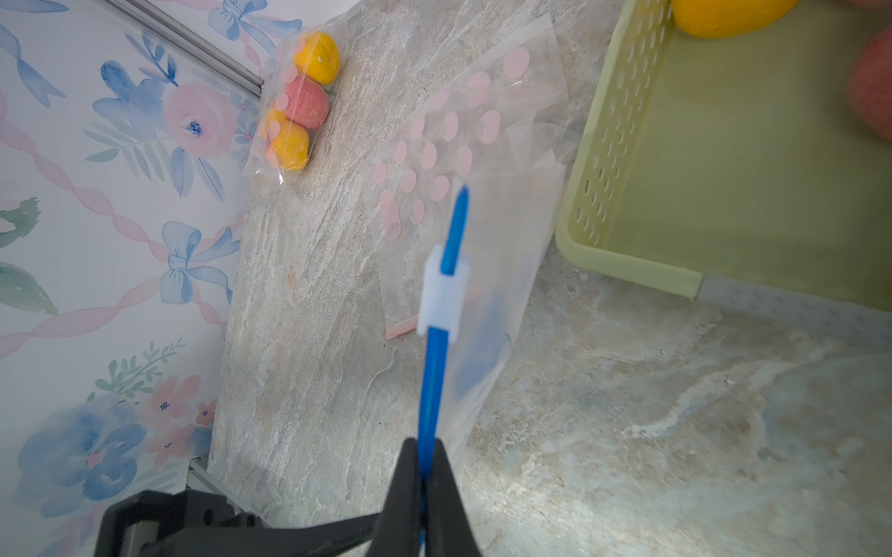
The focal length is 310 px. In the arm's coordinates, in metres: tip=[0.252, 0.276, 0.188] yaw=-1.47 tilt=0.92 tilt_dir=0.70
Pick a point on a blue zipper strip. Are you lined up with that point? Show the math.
Blue zipper strip: pixel (432, 376)
Where the gripper would land if lowered vertically: (570, 403)
Gap right in the picture ≈ 0.010 m (measured parallel to the ground, though from here the point appears left of the landing spot)
Gap up in the picture ≈ 0.023 m
Picture right, in the arm's axes = (cos(yaw), sin(yaw)) = (cos(-1.47), sin(-1.47)) = (0.101, -0.995)
Picture up, in the arm's axes = (-sin(yaw), cos(yaw)) = (0.995, 0.101)
Move = gap right · picture right + gap up · picture up = 0.010 · (0.101, -0.995) + 0.023 · (0.995, 0.101) = (0.024, -0.008) m
Target = tip + move = (0.252, 0.276) + (0.024, -0.008) = (0.276, 0.268) m
Distance to move = √(0.024² + (-0.008)²) = 0.025 m
Lined up (within 0.02 m)? 0.025 ≥ 0.02, so no
